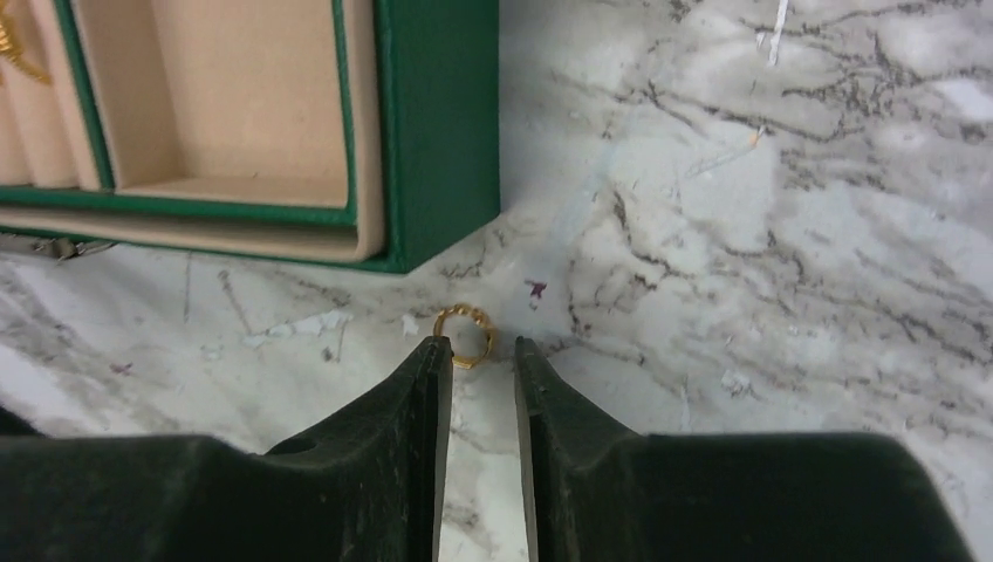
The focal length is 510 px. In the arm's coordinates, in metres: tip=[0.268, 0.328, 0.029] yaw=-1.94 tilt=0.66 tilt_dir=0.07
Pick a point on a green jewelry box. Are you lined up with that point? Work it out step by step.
Green jewelry box: pixel (278, 134)
Going straight down, the gripper lands at: (495, 332)
Offset right in the image ≈ -0.037 m
Offset up in the image ≈ 0.061 m
Image right, in the arm's axes = (cos(yaw), sin(yaw)) = (cos(-1.94), sin(-1.94)) = (-0.361, -0.933)
Image up, in the arm's axes = (-sin(yaw), cos(yaw)) = (0.933, -0.361)
Move = offset right · image right + offset up · image up = -0.037 · (-0.361, -0.933) + 0.061 · (0.933, -0.361) = (0.070, 0.013) m
Goal = tip + move = (0.268, 0.328) + (0.070, 0.013) = (0.338, 0.341) m
Distance to move = √(0.070² + 0.013²) = 0.071 m
Lined up (within 0.02 m)? 0.071 ≥ 0.02, so no
